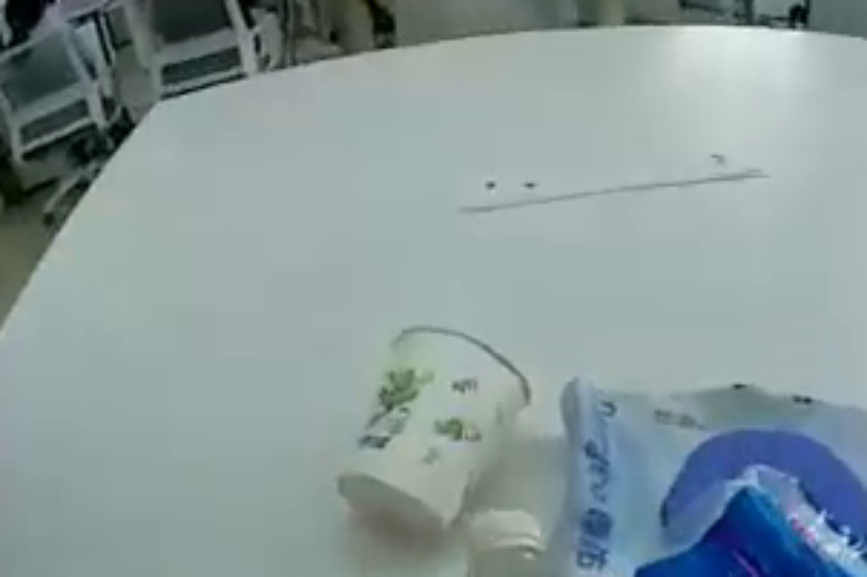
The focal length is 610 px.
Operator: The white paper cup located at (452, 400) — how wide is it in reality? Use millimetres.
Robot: I'd estimate 55 mm.
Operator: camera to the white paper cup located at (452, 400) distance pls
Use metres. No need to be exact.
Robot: The depth is 0.26 m.
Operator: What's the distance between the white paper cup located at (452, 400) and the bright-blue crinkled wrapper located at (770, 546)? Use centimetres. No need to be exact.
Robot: Close to 15 cm.
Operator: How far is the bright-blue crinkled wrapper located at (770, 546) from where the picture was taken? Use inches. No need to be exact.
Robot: Its depth is about 8 in.
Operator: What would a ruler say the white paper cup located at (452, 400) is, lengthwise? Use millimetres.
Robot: 93 mm end to end.
